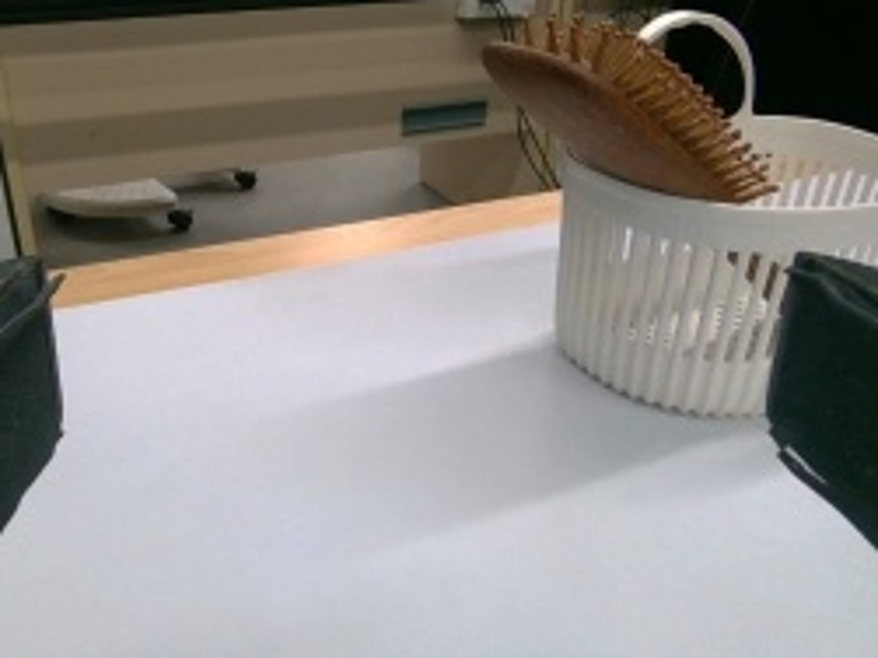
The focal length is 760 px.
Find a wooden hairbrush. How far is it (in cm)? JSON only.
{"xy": [631, 113], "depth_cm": 26.1}
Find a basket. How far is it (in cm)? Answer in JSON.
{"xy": [669, 278], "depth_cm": 30.5}
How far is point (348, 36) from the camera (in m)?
1.502
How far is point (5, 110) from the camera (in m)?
1.333
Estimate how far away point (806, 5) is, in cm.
140.6
